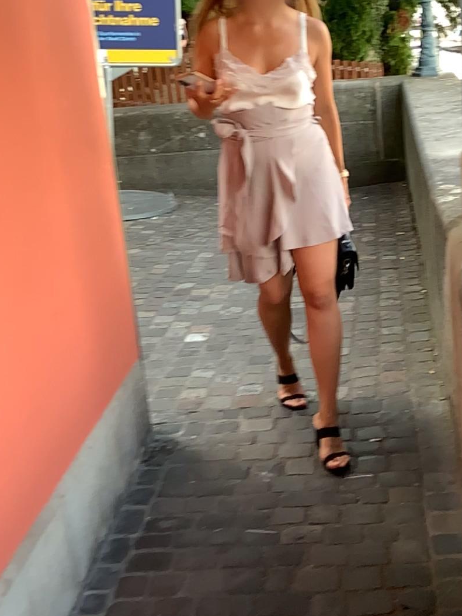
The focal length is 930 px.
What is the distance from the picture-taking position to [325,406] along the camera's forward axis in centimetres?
278

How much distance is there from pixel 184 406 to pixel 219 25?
137 cm

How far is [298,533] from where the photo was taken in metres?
2.54

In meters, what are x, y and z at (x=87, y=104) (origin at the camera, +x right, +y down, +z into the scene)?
(-0.43, -0.61, 2.80)

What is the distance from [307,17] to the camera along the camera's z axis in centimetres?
274

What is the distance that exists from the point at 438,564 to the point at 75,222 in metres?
1.29

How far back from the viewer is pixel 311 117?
277 centimetres

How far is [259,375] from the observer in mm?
3590

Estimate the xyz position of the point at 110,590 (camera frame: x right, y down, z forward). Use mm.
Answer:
(-295, 695, 2421)

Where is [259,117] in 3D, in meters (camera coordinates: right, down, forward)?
(0.08, -0.56, 2.71)

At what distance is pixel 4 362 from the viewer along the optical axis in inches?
82.2

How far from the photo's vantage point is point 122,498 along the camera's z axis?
2776 millimetres

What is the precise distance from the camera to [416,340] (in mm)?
3767

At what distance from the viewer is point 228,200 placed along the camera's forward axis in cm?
284
